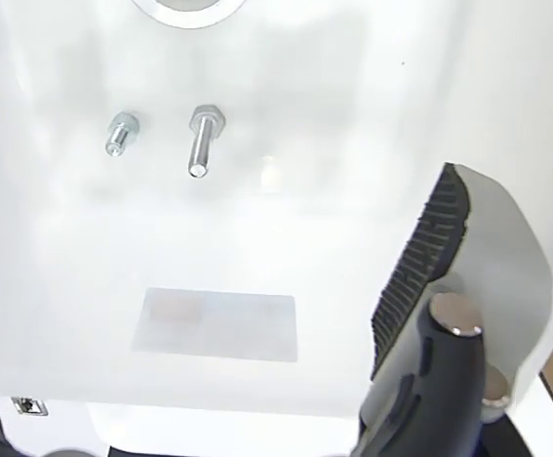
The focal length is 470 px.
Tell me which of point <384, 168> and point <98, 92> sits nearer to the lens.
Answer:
Point <98, 92>
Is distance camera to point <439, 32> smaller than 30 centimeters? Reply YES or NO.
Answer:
YES
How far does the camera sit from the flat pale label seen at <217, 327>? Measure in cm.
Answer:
18.1 centimeters
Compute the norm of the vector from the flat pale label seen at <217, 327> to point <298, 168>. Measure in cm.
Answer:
8.0 centimeters
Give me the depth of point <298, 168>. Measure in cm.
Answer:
21.5 centimeters
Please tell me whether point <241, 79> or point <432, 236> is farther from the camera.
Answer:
Point <241, 79>
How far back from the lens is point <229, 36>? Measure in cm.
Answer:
17.5 centimeters
